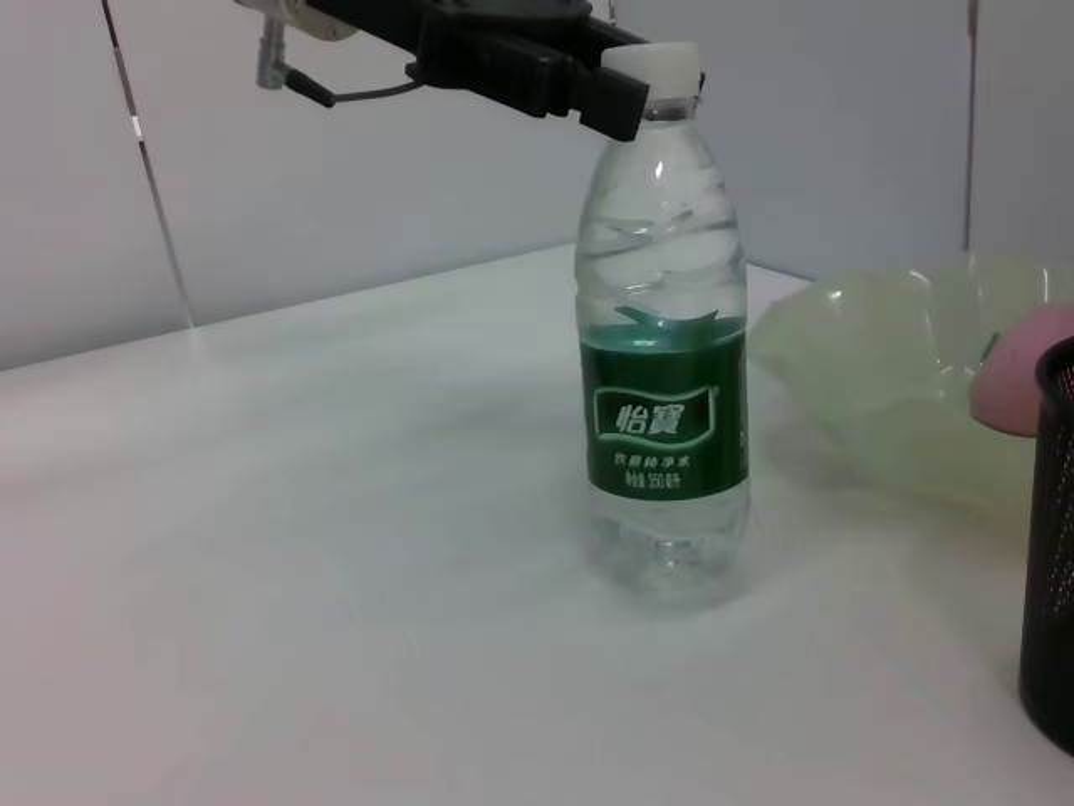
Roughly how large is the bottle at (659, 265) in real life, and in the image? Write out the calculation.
True size ≈ 19.9 cm
Endpoints: (652, 44), (672, 598)
Apparent size = √((672 − 652)² + (598 − 44)²) = 554 px
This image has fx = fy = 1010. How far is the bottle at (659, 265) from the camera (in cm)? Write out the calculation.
Depth = focal length × true size / apparent size = 1010 × 19.9 / 554 = 36.3 cm
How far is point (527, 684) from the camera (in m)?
0.345
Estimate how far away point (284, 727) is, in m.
0.339
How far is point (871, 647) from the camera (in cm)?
34.2
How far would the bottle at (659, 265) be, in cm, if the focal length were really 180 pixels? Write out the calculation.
Depth = focal length × true size / apparent size = 180 × 19.9 / 554 = 6.5 cm
